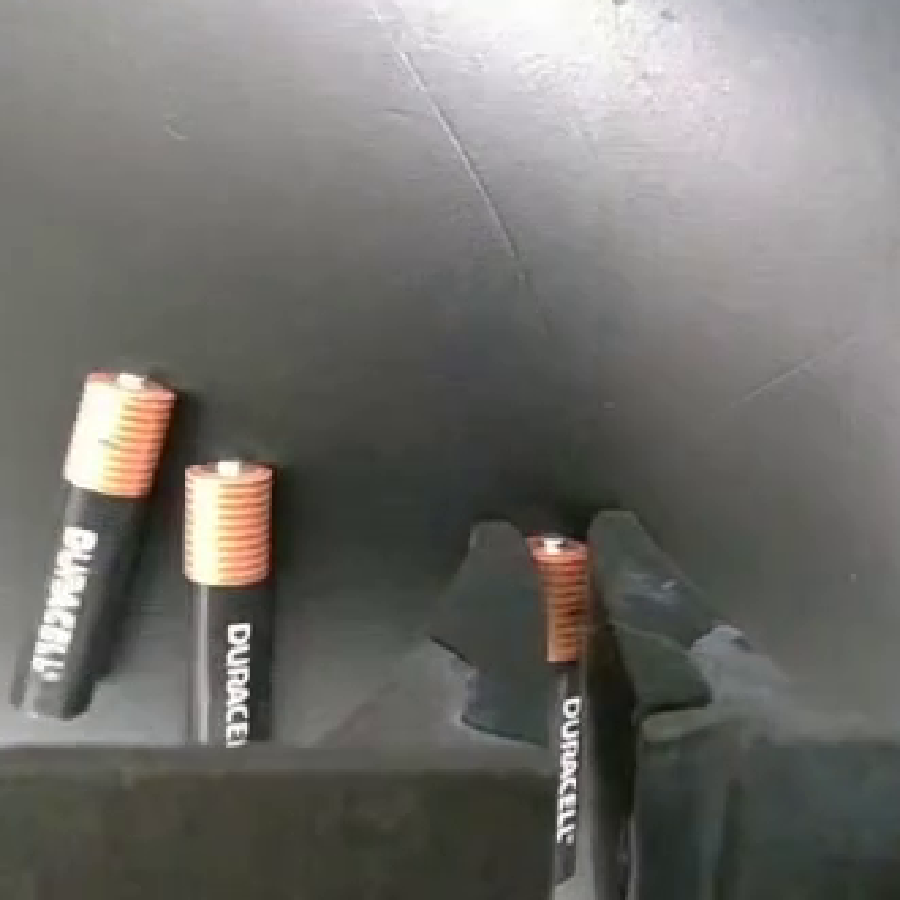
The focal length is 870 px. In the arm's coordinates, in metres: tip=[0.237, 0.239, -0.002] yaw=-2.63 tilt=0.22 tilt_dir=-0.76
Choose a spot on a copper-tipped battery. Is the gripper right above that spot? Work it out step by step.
Copper-tipped battery: pixel (118, 422)
Spot straight below the gripper: (521, 537)
Error right in the image ≈ -0.050 m
Error up in the image ≈ 0.018 m
Image right, in the arm's axes = (cos(yaw), sin(yaw)) = (cos(-2.63), sin(-2.63)) = (-0.872, -0.490)
Image up, in the arm's axes = (-sin(yaw), cos(yaw)) = (0.490, -0.872)
Move = error right × image right + error up × image up = -0.050 × (-0.872, -0.490) + 0.018 × (0.490, -0.872) = (0.052, 0.009) m
New position = tip + move = (0.237, 0.239) + (0.052, 0.009) = (0.289, 0.248) m
Distance to move = √(0.052² + 0.009²) = 0.053 m
Lined up (within 0.02 m)? 0.053 ≥ 0.02, so no
